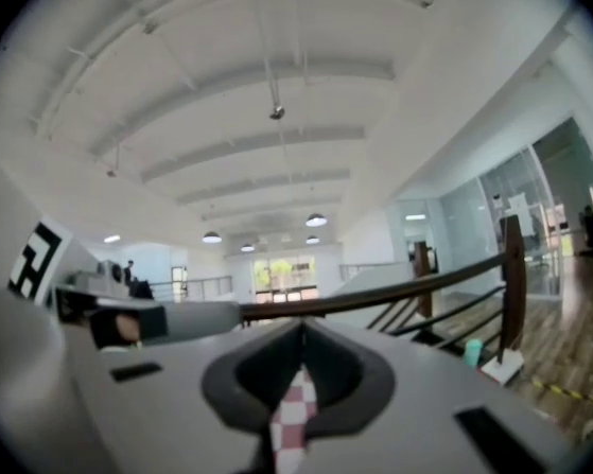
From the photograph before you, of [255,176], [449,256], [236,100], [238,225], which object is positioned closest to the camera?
[236,100]

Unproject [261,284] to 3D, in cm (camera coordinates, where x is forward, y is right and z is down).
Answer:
(586.7, -134.2, 181.6)

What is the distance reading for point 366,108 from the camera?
86.43 inches

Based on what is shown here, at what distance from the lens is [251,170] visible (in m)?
3.650

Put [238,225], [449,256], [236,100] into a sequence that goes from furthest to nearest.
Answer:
[238,225]
[449,256]
[236,100]

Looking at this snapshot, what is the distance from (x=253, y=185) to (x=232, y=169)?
0.757m

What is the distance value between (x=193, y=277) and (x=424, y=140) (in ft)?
21.656

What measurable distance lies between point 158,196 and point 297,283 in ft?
17.911

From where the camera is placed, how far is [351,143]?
304.9cm

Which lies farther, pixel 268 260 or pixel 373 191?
pixel 268 260

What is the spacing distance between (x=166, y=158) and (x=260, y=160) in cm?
210.8

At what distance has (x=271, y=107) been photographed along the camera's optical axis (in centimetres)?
217.6

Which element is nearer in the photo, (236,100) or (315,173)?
(236,100)

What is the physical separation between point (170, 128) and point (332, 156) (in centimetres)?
333.5

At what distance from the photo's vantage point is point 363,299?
59.0cm

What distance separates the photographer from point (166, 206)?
405.3 centimetres

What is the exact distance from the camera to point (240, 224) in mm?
5723

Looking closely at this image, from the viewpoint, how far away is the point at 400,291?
58.5 cm

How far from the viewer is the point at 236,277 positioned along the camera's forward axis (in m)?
5.866

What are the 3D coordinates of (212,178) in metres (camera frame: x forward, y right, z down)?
(3.682, -2.118, -1.481)

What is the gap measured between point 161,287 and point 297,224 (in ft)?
17.450

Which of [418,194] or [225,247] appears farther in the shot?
[225,247]

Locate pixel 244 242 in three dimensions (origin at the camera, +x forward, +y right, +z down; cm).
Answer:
(614.8, -205.2, 20.2)
